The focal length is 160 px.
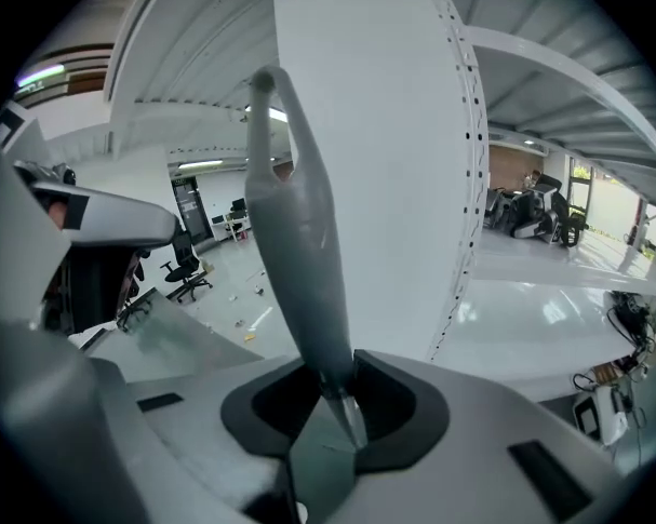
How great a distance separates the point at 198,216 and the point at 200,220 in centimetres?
16.7

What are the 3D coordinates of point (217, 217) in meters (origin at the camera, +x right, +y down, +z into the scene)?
(-3.708, -1.505, 4.859)

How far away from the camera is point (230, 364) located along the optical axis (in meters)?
0.87

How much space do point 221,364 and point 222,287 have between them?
1.85 m

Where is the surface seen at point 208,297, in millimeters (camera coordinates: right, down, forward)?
(-1877, 535, 2201)

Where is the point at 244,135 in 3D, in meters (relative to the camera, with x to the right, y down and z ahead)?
(-2.040, -3.055, 3.177)

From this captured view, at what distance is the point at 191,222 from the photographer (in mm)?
4539

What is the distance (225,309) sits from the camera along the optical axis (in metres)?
1.89

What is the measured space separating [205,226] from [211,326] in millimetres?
4918

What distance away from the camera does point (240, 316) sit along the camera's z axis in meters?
1.75

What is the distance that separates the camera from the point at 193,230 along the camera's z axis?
4.66 m

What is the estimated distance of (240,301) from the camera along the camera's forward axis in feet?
6.56

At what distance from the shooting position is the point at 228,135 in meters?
2.89

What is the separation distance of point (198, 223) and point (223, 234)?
3.206ft

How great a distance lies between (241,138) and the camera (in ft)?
10.87

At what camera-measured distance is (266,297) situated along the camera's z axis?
79.15 inches
